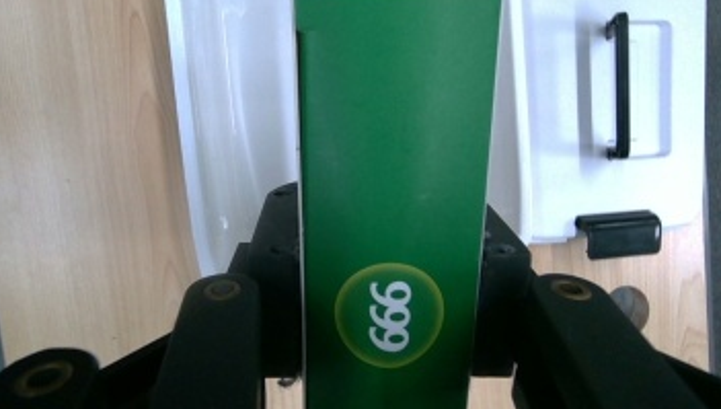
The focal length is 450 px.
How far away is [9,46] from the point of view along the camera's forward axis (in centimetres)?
29.7

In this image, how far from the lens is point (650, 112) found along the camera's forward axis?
37.4cm

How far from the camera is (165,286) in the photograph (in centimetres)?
33.4

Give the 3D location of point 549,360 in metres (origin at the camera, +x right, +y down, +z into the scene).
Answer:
(0.027, 0.022, 0.066)

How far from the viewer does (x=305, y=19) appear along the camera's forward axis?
0.062m

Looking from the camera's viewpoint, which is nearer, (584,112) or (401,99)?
(401,99)

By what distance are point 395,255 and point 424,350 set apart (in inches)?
0.70

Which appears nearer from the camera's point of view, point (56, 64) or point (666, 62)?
point (56, 64)

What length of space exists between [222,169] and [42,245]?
0.144 m

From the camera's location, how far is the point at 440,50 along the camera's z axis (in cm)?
6.4

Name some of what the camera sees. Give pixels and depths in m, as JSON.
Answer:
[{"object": "lid", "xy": [617, 81], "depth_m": 0.332}]

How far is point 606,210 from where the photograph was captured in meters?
0.372

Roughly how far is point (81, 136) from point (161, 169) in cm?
6.1

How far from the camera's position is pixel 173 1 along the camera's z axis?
20.2 cm

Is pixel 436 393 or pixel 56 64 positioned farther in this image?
pixel 56 64

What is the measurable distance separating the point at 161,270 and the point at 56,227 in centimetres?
8.1

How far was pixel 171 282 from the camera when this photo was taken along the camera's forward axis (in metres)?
0.335

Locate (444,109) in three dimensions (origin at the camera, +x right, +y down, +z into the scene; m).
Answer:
(0.012, -0.014, 0.067)
